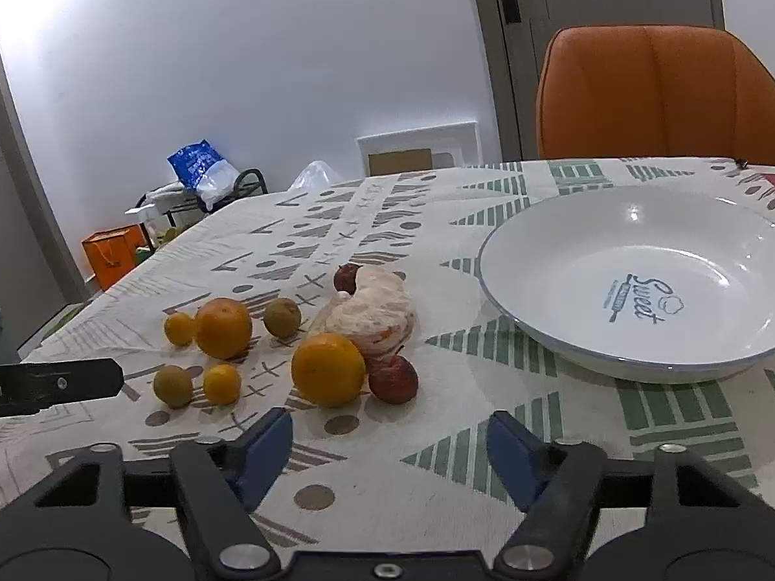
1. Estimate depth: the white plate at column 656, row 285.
27.7 cm from the camera.
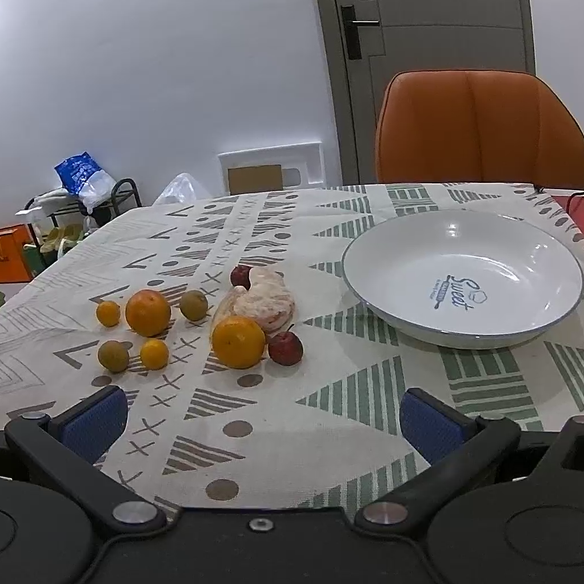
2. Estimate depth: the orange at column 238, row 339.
30.9 cm from the camera.
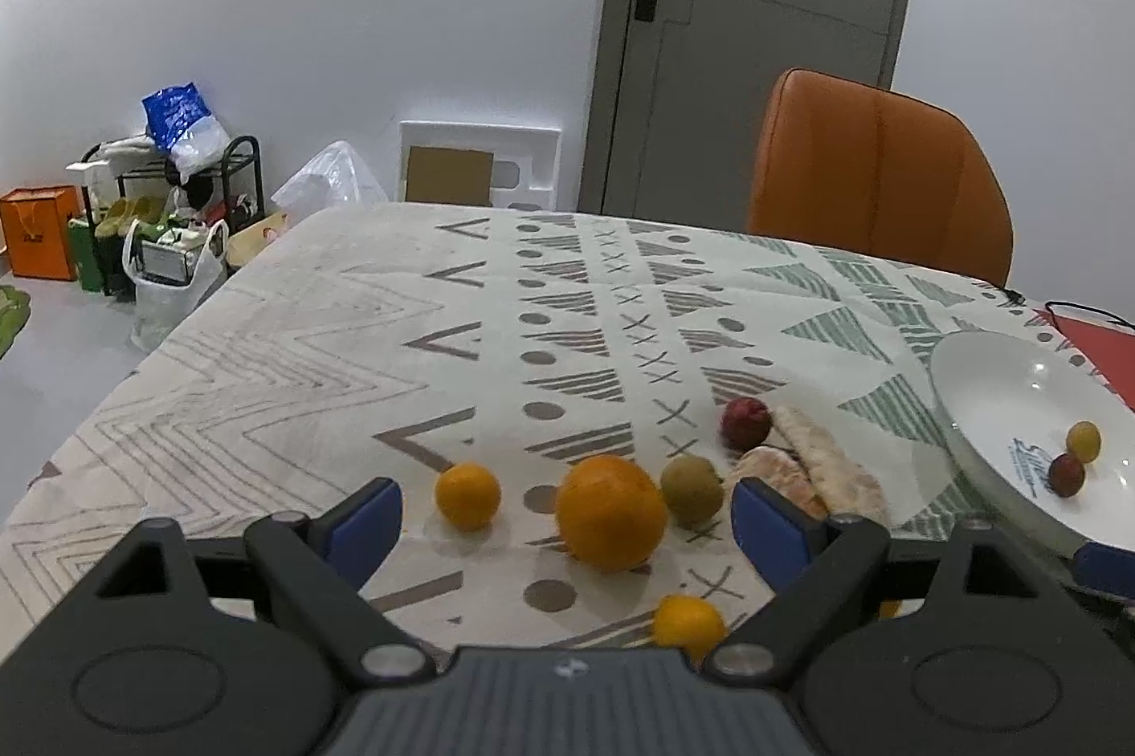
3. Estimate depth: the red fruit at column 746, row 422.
27.6 cm from the camera.
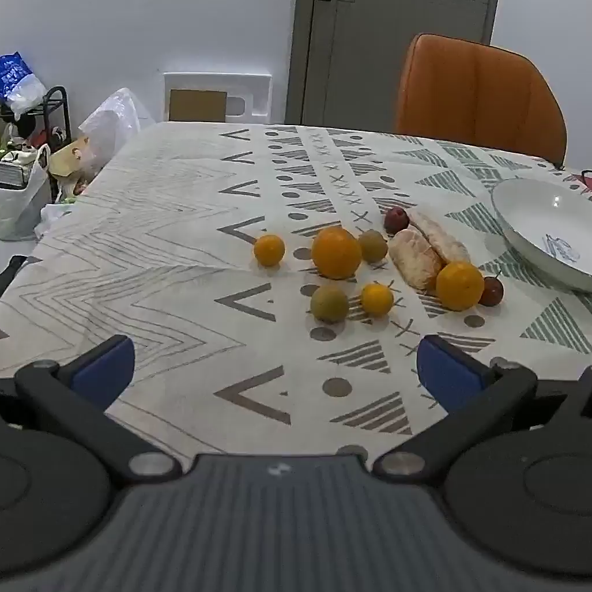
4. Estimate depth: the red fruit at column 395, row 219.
40.6 cm from the camera.
